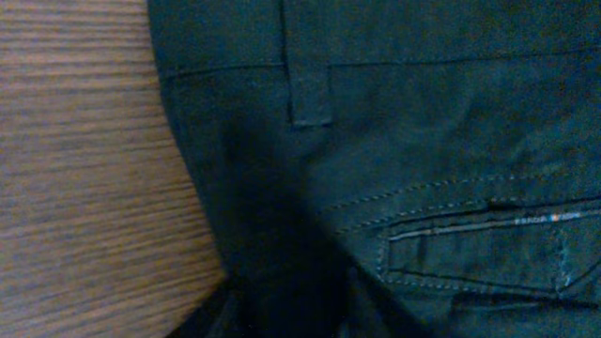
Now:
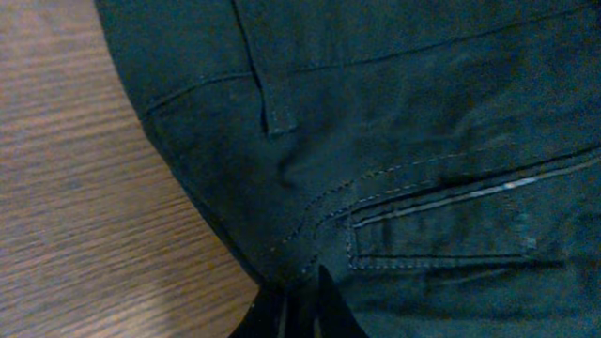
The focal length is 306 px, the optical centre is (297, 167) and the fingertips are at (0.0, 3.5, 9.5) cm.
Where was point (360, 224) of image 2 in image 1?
[396, 238]
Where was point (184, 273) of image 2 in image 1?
[186, 269]
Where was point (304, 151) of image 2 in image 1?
[335, 149]
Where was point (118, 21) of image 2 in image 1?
out of view
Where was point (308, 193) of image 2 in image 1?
[336, 196]
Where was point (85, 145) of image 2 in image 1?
[92, 100]
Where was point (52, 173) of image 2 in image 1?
[45, 126]
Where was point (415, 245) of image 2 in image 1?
[448, 266]
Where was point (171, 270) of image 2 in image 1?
[171, 264]
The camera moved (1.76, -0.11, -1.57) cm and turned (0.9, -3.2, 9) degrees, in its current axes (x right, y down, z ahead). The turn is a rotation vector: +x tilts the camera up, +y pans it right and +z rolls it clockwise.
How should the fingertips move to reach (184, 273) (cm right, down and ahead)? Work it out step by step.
Same point in image 1: (186, 269)
Lens distortion: small
Corrected for the turn = (186, 269) rotated by (-0.9, 3.2, -9) degrees = (222, 287)
Parallax in x = 222 - 184 = 38 px
Pixels from centre = 222 - 297 = -75 px
Depth = (focal length × move right - pixels from centre × move ahead) / parallax = (306 × 1.76 - (-75) × (-1.57)) / 38 = (538.56 - 117.75) / 38 = 420.81 / 38 = 11.1 cm
Right of the camera = (x - centre x) × depth / focal length = (184 - 297) × 11.1 / 306 = -4.1 cm
Down from the camera = (y - centre y) × depth / focal length = (273 - 167) × 11.1 / 306 = 3.8 cm
Offset = (right, down, depth) - fingertips = (-4.1, 3.8, 11.1) - (0.0, 3.5, 9.5) = (-4.1, 0.3, 1.6) cm
Between the fingers? maybe
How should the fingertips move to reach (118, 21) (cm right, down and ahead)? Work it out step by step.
Same point in image 1: out of view, so can't triangulate
Depth ≈ 11.2 cm
Right of the camera = (x - centre x) × depth / focal length = (118 - 297) × 11.2 / 306 = -6.6 cm
Down from the camera = (y - centre y) × depth / focal length = (21 - 167) × 11.2 / 306 = -5.3 cm
Offset = (right, down, depth) - fingertips = (-6.6, -5.3, 11.2) - (0.0, 3.5, 9.5) = (-6.6, -8.8, 1.7) cm
Between the fingers? no
